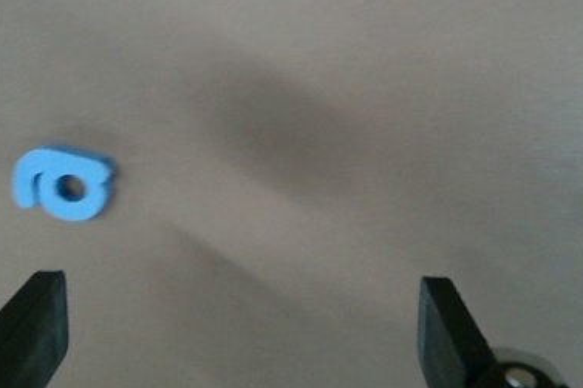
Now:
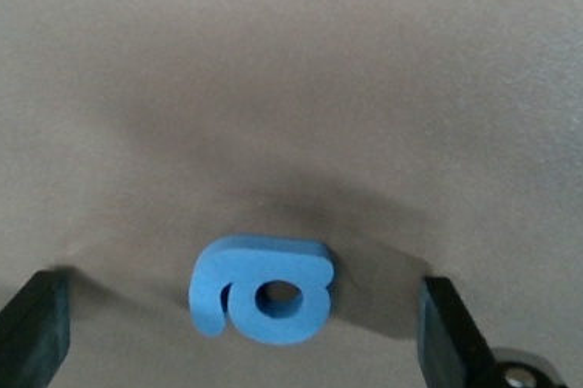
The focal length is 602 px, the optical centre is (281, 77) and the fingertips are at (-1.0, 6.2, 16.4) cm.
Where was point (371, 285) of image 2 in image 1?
[142, 190]
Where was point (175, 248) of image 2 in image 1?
[9, 142]
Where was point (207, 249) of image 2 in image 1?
[30, 151]
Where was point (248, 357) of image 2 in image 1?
[45, 226]
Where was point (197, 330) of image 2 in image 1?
[14, 202]
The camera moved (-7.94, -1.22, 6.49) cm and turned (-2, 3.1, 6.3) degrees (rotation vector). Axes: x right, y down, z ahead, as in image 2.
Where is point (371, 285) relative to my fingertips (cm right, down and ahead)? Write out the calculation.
In image 1: (142, 190)
Lens distortion: small
With the camera's turn undone = (142, 190) rotated by (2, -3.1, -6.3) degrees = (121, 186)
Shift in x = 121 - 371 = -250 px
Pixels from centre = 121 - 281 = -160 px
Depth = (focal length · move right - pixels from centre · move ahead) / shift = (602 · (-7.94) - (-160) · 6.49) / (-250) = (-4779.88 - (-1038.4)) / (-250) = -3741.48 / (-250) = 15.0 cm
Right of the camera = (x - centre x) · depth / focal length = (371 - 281) · 15.0 / 602 = 2.2 cm
Down from the camera = (y - centre y) · depth / focal length = (285 - 77) · 15.0 / 602 = 5.2 cm
From the fingertips = (right, down, depth) - fingertips = (2.2, 5.2, 15.0) - (-1.0, 6.2, 16.4) = (3.2, -1.0, -1.4) cm
Between the fingers? maybe
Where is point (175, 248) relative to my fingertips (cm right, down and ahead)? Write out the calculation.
In image 1: (9, 142)
Lens distortion: small
With the camera's turn undone = (9, 142) rotated by (2, -3.1, -6.3) degrees = (-22, 154)
Shift in x = -22 - 175 = -197 px
Pixels from centre = -22 - 281 = -303 px
Depth = (focal length · move right - pixels from centre · move ahead) / shift = (602 · (-7.94) - (-303) · 6.49) / (-197) = (-4779.88 - (-1966.47)) / (-197) = -2813.41 / (-197) = 14.3 cm
Right of the camera = (x - centre x) · depth / focal length = (175 - 281) · 14.3 / 602 = -2.5 cm
Down from the camera = (y - centre y) · depth / focal length = (248 - 77) · 14.3 / 602 = 4.1 cm
From the fingertips = (right, down, depth) - fingertips = (-2.5, 4.1, 14.3) - (-1.0, 6.2, 16.4) = (-1.5, -2.1, -2.1) cm
Between the fingers? no
